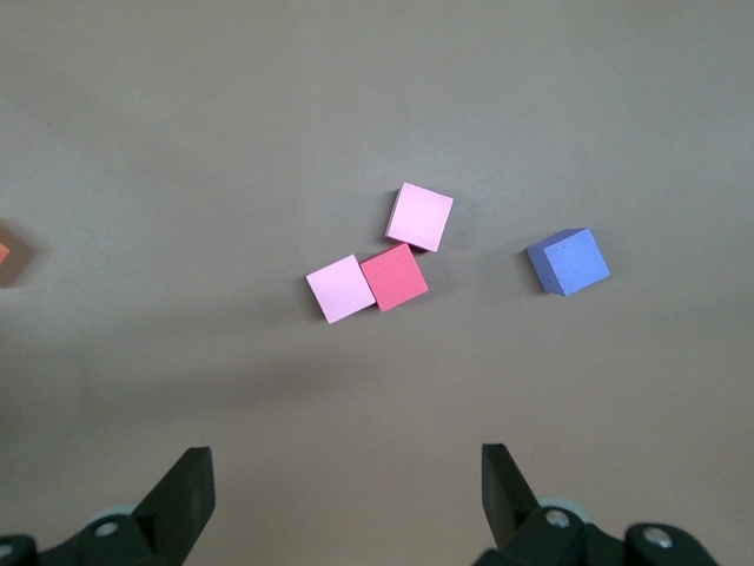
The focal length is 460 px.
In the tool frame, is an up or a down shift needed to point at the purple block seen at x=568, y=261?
The gripper should go up.
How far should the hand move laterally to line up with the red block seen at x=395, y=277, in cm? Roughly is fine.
Something like 3 centimetres to the right.
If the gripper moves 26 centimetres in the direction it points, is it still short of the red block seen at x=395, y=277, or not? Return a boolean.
True
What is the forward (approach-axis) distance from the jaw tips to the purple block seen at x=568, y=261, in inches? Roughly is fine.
Roughly 14 inches.
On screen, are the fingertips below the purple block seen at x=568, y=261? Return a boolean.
True.
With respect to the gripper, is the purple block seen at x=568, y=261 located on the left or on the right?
I'm going with right.
